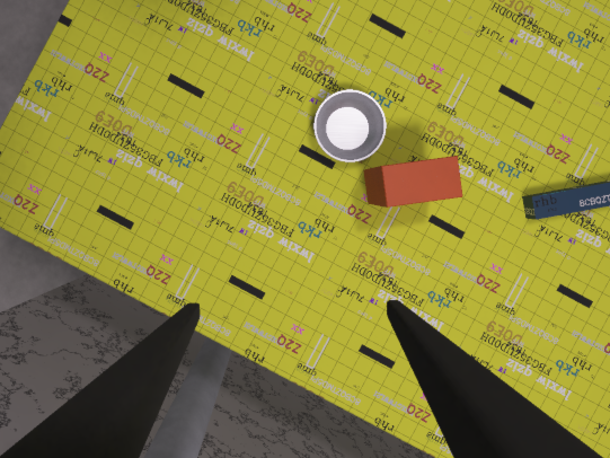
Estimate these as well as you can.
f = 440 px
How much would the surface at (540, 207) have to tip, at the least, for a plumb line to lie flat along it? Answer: 89 deg.
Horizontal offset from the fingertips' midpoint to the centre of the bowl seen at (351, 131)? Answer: 130 mm.
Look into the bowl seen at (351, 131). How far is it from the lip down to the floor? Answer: 22 mm.
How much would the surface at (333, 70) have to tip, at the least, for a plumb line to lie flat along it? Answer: 90 deg.
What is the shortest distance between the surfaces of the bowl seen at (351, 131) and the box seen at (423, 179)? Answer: 12 mm.
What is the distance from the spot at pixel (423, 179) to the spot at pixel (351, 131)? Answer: 125 mm.
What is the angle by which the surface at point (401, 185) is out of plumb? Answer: 90 deg.
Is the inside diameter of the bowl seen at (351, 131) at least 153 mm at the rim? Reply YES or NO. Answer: NO.
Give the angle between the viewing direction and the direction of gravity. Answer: 6 deg.
